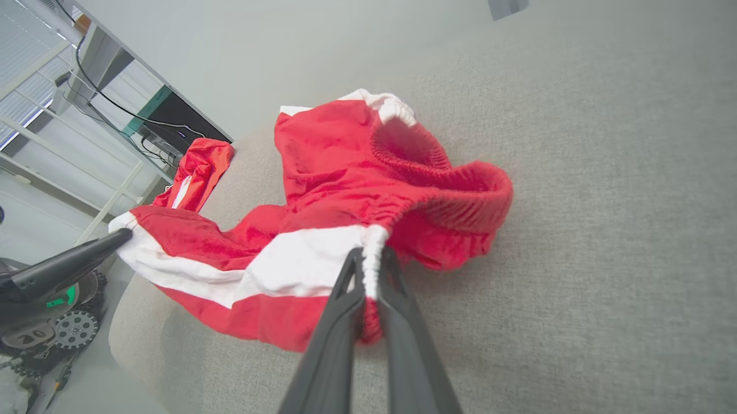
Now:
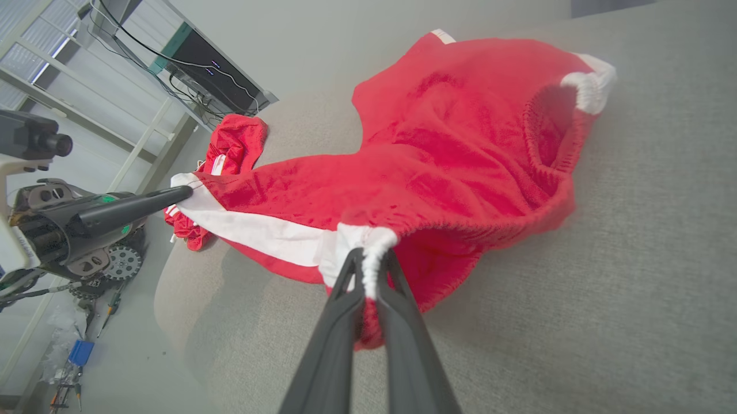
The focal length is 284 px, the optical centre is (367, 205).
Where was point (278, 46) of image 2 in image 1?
[247, 97]
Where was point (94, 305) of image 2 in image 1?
[39, 384]
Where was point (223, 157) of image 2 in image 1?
[190, 178]
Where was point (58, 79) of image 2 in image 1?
[26, 147]
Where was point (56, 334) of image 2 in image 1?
out of view
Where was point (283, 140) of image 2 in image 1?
[248, 153]
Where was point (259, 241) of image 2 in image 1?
moved
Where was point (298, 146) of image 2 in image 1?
[261, 152]
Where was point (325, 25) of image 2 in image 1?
[288, 75]
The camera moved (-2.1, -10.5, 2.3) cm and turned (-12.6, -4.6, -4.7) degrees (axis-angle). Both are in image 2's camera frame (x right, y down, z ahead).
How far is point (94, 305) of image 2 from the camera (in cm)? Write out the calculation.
Match in image 1: (39, 384)
Lens distortion: too large to triangulate
Depth: about 148.0 cm
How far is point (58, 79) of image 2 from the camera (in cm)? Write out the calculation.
Match in image 1: (26, 147)
Lens distortion: too large to triangulate
Depth: about 153.3 cm
